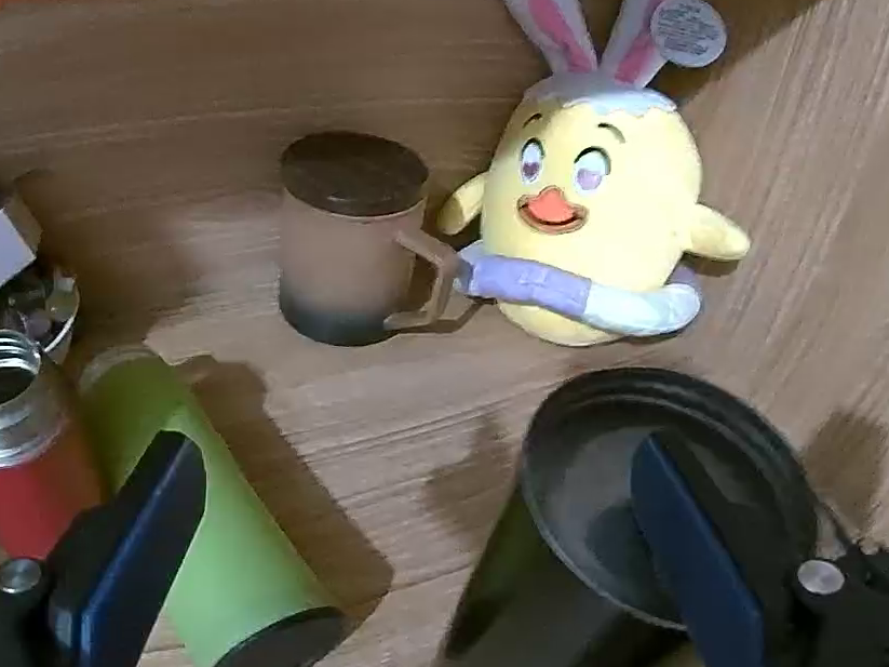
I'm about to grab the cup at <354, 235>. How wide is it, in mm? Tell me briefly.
Width-wise, the cup at <354, 235> comes in at 96mm.
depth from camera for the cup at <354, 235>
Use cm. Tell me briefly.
From the viewpoint of this photo, the cup at <354, 235> is 38.2cm away.
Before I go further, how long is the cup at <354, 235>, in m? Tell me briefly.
The estimate for the length of the cup at <354, 235> is 0.136m.
